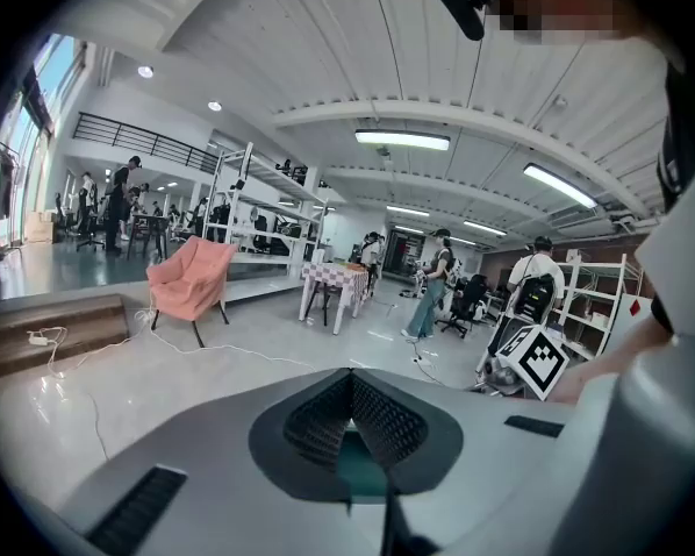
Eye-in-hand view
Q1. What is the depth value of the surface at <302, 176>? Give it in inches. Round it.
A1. 246

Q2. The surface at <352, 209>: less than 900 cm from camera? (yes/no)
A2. Yes.

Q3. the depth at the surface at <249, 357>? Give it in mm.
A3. 1326

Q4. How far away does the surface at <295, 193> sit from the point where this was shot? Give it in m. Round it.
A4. 3.06

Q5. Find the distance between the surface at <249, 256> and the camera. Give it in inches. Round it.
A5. 93

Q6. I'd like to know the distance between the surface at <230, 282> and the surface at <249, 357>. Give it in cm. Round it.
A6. 168

